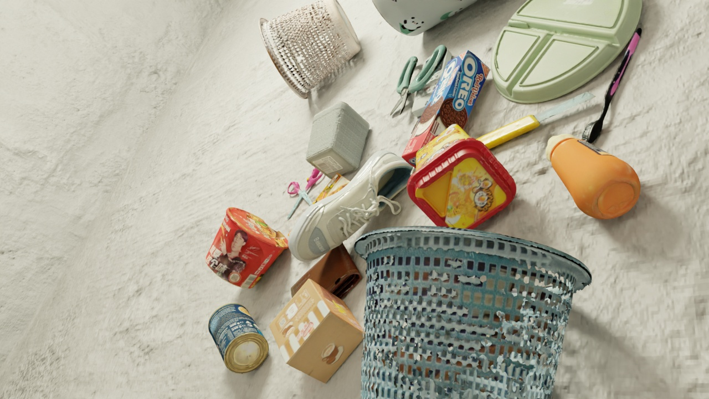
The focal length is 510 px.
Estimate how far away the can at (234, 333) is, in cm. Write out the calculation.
Edges: (222, 306), (254, 369)
Physical span across the view ≈ 11.9 cm
Span in pixels = √((254 − 222)² + (369 − 306)²) = 71 px
Depth = focal length × physical span ÷ span in pixels = 510 × 11.9 ÷ 71 = 85.5 cm
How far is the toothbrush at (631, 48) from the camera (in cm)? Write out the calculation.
Edges: (641, 31), (586, 142)
Physical span across the view ≈ 15.8 cm
Span in pixels = √((641 − 586)² + (142 − 31)²) = 124 px
Depth = focal length × physical span ÷ span in pixels = 510 × 15.8 ÷ 124 = 65.0 cm
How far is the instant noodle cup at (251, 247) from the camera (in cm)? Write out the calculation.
Edges: (225, 214), (287, 248)
Physical span across the view ≈ 13.5 cm
Span in pixels = √((287 − 225)² + (248 − 214)²) = 71 px
Depth = focal length × physical span ÷ span in pixels = 510 × 13.5 ÷ 71 = 97.0 cm
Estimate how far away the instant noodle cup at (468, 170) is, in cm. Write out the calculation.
Edges: (425, 145), (488, 218)
Physical span across the view ≈ 13.2 cm
Span in pixels = √((488 − 425)² + (218 − 145)²) = 96 px
Depth = focal length × physical span ÷ span in pixels = 510 × 13.2 ÷ 96 = 70.1 cm
